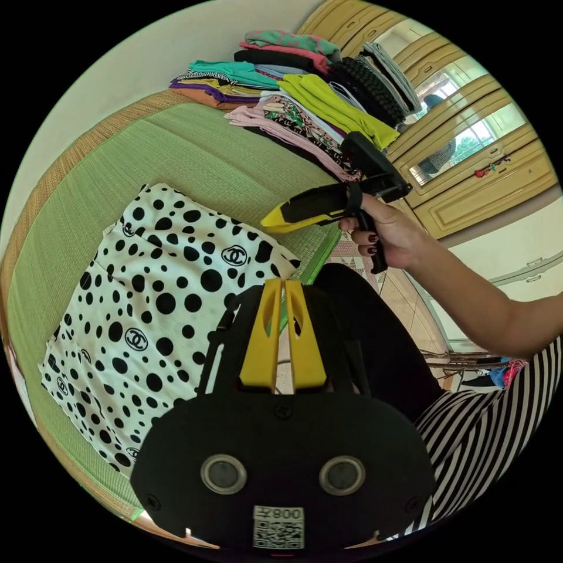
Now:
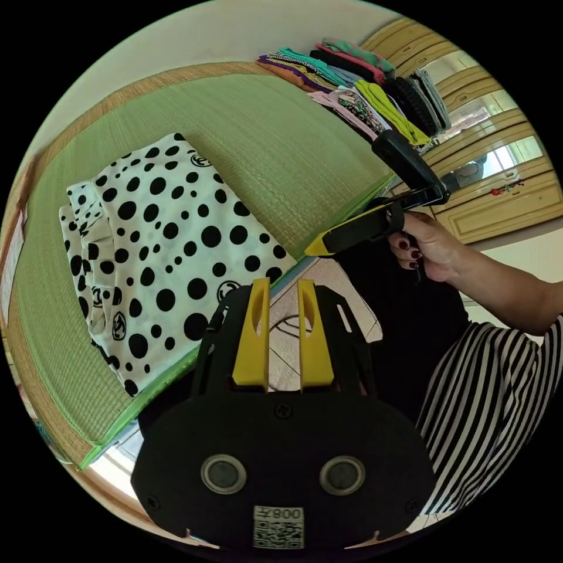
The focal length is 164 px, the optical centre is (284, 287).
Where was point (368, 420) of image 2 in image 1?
on the gripper
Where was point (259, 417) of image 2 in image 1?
on the gripper
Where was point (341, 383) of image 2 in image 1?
on the gripper
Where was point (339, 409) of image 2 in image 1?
on the gripper
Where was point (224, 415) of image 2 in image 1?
on the gripper
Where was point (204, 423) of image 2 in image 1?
on the gripper
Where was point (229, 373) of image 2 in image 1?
on the gripper
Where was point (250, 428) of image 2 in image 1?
on the gripper
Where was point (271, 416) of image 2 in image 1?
on the gripper
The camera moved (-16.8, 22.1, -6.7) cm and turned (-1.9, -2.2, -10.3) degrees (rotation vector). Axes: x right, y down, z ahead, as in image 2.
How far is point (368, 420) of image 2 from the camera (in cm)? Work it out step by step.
In image 1: it moves with the camera, so can't triangulate
Depth by eye ≈ 4.2 cm
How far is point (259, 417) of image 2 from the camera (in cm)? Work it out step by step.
In image 1: it moves with the camera, so can't triangulate
Depth by eye ≈ 4.5 cm
